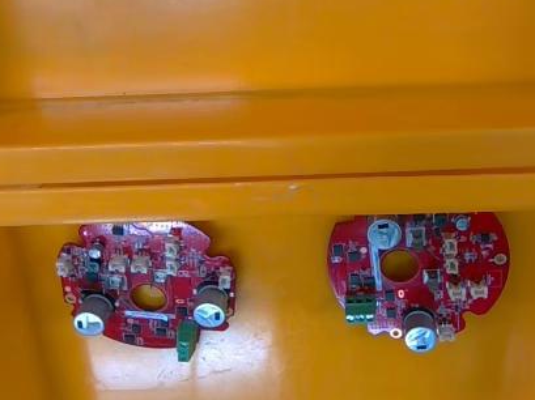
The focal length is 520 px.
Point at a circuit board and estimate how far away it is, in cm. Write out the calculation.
Location: (449, 267)
Edges: (331, 280), (507, 275)
Span in pixels = √((507 − 331)² + (280 − 275)²) = 176 px
True span ≈ 8.9 cm
Distance from the camera = focal length × true span / span in pixels = 520 × 8.9 / 176 = 26.3 cm
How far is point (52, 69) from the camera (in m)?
0.240
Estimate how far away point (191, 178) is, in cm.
19.1
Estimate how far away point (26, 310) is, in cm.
28.2
